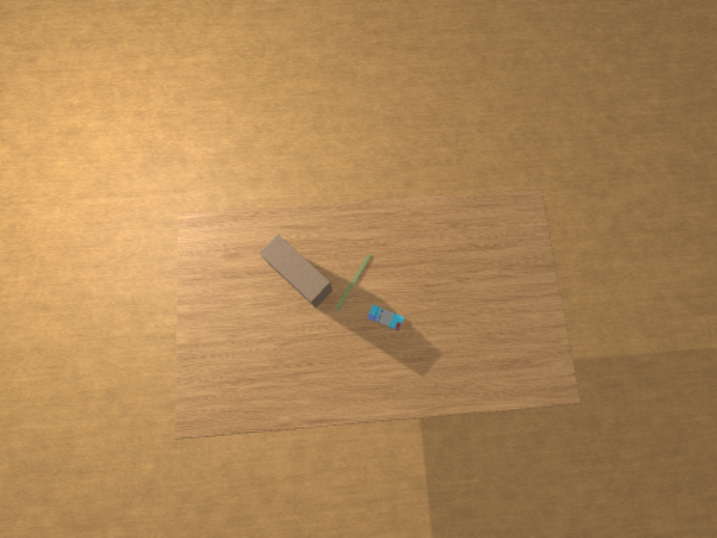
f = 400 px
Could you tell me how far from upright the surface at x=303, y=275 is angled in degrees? 90
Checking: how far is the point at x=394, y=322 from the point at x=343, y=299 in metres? 0.124
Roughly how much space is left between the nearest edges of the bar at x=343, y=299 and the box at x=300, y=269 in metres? 0.026
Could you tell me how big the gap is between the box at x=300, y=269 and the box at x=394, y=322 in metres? 0.095
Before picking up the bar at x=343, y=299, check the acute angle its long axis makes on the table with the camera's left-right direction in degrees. 60
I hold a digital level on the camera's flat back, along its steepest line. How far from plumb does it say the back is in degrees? 78
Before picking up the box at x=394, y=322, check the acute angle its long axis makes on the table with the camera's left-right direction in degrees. 22
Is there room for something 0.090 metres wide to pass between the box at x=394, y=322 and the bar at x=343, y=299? Nope.
